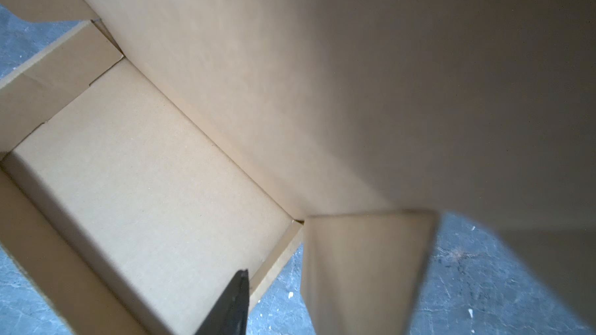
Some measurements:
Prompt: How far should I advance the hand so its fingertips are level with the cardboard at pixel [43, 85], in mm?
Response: 137 mm

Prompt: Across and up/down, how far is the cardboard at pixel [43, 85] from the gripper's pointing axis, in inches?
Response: 9 in left and 2 in up

